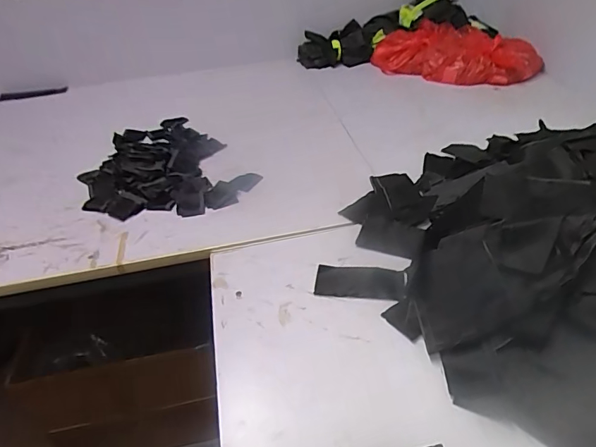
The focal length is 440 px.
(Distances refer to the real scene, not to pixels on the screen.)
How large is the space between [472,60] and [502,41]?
0.404 feet

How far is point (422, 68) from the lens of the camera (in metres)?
1.168

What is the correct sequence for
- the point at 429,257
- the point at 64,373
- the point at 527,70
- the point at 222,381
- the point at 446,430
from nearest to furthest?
the point at 446,430 → the point at 222,381 → the point at 429,257 → the point at 64,373 → the point at 527,70

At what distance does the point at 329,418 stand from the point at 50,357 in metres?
0.685

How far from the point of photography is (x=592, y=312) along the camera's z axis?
1.395 ft

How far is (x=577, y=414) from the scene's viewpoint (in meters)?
0.402

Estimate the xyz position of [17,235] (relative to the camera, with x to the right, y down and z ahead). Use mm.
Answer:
(-477, 21, 769)

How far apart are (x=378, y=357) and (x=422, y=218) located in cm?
25.1

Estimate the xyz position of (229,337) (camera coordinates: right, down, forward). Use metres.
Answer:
(-0.082, 0.137, 0.534)

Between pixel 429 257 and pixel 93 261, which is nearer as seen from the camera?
pixel 429 257

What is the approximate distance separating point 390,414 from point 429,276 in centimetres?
18.5

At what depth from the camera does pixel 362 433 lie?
1.394 ft

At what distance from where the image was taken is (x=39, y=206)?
0.817 m

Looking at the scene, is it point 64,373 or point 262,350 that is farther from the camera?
point 64,373

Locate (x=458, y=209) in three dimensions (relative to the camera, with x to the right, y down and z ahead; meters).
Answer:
(0.215, -0.018, 0.584)

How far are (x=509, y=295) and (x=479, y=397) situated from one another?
0.111 meters

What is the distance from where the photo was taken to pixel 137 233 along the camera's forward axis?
0.728 metres

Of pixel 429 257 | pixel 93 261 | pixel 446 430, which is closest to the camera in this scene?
pixel 446 430

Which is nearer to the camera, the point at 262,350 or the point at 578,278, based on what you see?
the point at 578,278

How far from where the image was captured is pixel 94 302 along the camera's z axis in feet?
3.000

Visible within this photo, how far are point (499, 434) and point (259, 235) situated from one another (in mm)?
410

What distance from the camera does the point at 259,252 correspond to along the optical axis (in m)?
0.651

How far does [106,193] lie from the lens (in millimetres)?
841
